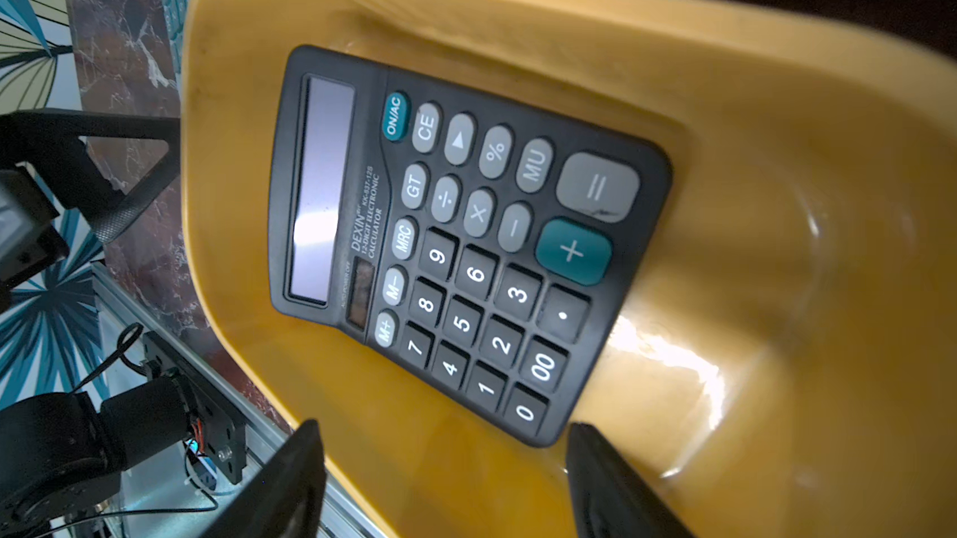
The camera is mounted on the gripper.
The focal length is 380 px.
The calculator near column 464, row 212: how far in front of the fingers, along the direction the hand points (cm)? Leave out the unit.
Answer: 6.6
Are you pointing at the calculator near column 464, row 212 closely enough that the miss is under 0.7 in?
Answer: no
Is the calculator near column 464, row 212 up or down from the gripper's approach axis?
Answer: up
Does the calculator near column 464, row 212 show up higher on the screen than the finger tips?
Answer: yes
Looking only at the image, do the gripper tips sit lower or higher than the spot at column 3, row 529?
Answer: higher
